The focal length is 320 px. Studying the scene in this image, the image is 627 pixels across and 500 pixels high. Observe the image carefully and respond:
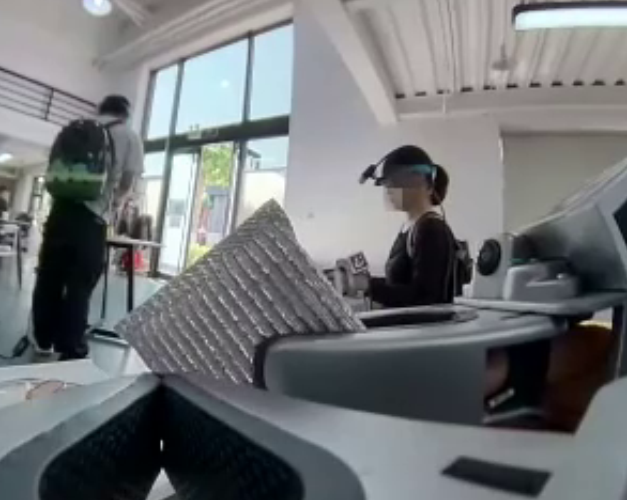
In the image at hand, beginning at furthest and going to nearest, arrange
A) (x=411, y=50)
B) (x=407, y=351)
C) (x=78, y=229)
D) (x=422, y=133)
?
(x=422, y=133) → (x=411, y=50) → (x=78, y=229) → (x=407, y=351)

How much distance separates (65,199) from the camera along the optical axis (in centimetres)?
119.4

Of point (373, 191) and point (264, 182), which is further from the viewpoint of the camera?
point (264, 182)

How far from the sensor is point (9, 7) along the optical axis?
296.5 cm

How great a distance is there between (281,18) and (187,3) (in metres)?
1.66

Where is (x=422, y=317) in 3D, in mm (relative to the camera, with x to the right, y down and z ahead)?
(57, 34, 180)

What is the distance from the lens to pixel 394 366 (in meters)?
0.11

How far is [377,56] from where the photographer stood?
2730 millimetres

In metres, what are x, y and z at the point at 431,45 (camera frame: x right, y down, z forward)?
(1.133, -1.650, 2.639)

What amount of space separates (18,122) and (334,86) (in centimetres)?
535.2

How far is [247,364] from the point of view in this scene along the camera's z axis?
0.13 m

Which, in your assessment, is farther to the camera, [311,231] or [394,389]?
[311,231]

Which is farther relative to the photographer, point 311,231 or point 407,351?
point 311,231

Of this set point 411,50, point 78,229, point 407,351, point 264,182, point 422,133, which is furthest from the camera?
point 264,182

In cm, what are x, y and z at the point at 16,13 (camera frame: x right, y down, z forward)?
(-487.2, -439.2, 312.4)

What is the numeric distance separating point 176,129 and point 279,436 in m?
6.02

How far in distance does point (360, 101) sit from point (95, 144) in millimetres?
3324

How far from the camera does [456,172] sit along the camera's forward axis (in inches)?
136.33

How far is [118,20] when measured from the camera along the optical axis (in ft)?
15.97

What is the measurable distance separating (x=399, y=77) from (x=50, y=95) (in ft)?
19.71

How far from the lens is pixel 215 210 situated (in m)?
4.78

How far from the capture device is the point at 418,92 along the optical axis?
356.6cm

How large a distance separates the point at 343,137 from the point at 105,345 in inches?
131.18
